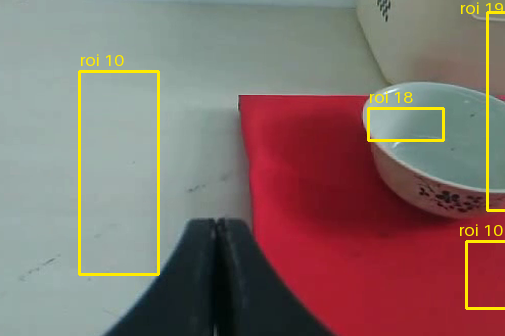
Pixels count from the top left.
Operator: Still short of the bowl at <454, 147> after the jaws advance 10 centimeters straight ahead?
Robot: yes
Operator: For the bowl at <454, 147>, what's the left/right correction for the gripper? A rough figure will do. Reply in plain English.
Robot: About 19 centimeters right, I think.
